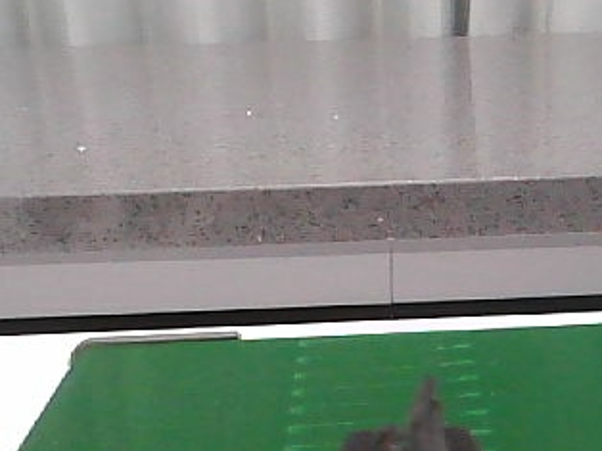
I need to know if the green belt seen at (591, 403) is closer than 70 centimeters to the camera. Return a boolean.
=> True
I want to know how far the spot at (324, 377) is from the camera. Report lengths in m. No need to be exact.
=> 0.41 meters
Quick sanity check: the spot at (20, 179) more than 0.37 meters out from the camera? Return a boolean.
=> True
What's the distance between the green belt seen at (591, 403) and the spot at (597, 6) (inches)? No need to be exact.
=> 31 inches
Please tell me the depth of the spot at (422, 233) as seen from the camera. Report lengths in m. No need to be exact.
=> 0.60 meters
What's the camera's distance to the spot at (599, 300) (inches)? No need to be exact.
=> 25 inches
